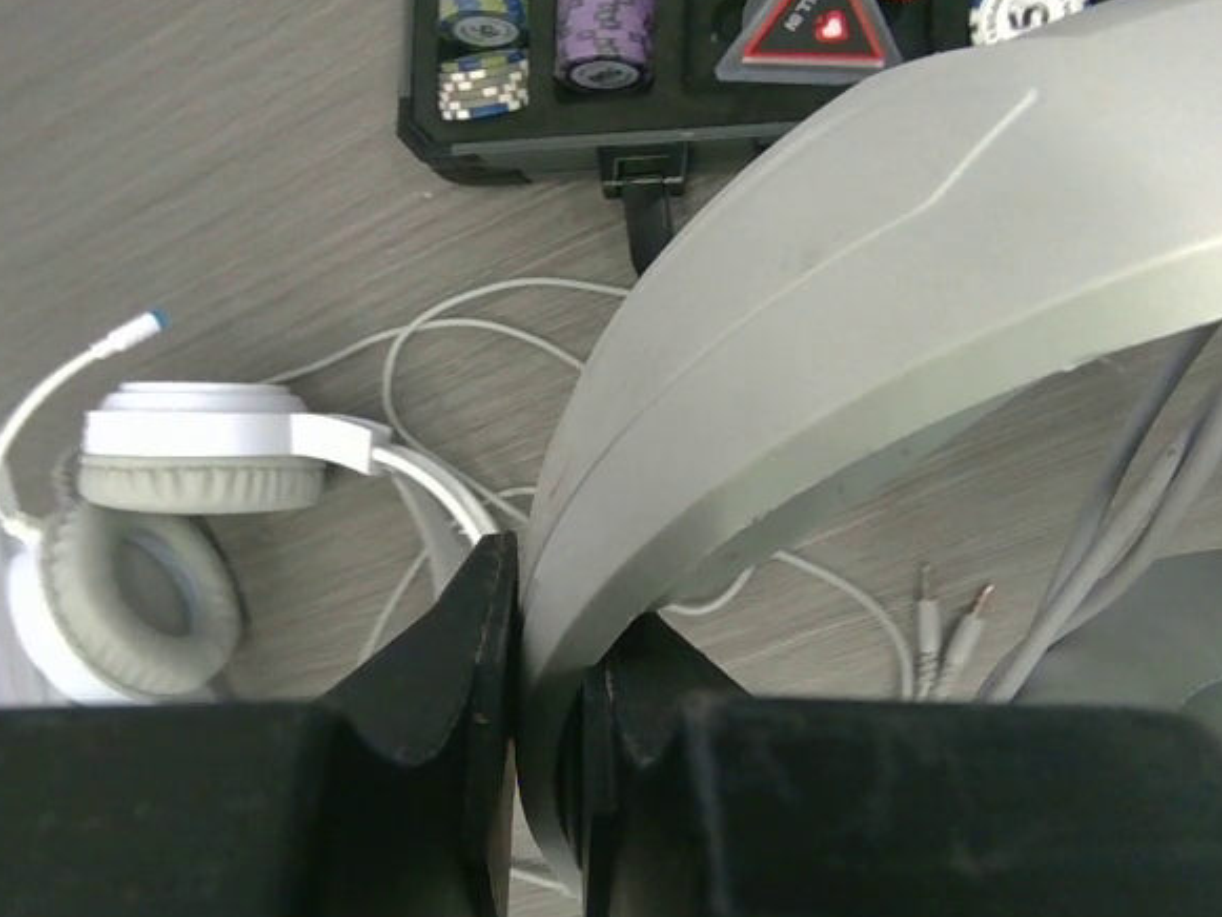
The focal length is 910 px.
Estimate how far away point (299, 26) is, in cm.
45.8
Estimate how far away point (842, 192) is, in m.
0.083
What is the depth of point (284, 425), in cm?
38.1
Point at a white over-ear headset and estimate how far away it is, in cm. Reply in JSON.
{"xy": [196, 449], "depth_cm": 36.2}
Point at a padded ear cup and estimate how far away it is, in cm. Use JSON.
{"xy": [129, 484], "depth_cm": 36.3}
